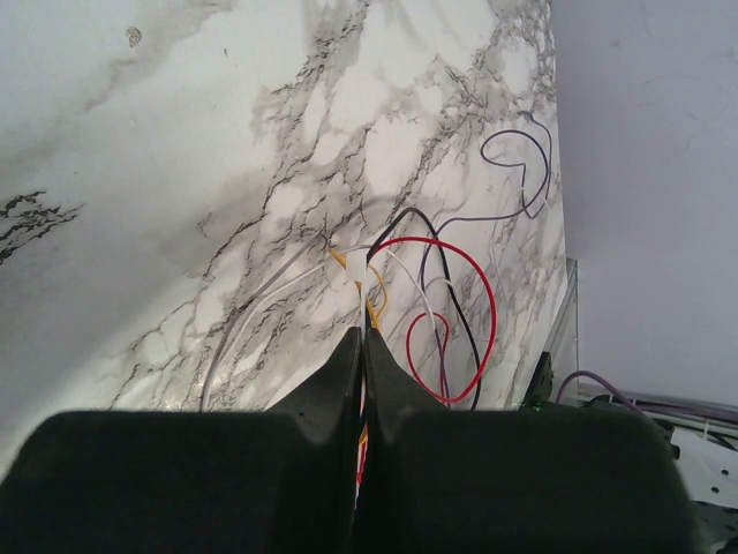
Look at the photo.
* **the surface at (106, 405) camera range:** 5.3 inches.
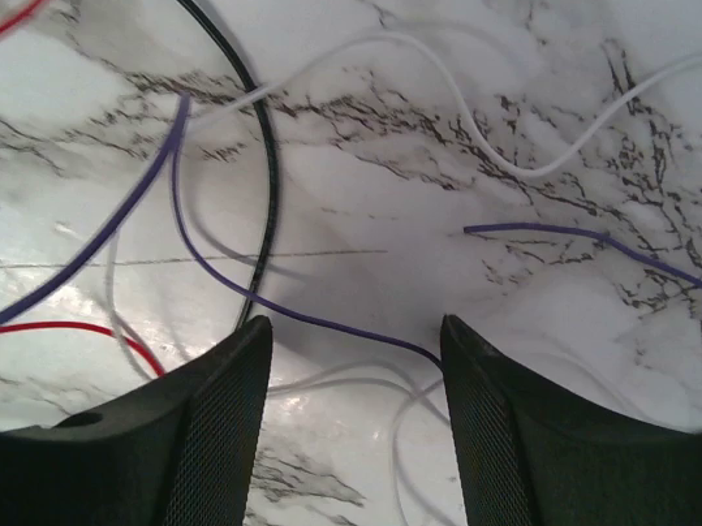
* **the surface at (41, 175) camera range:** 5.8 inches.
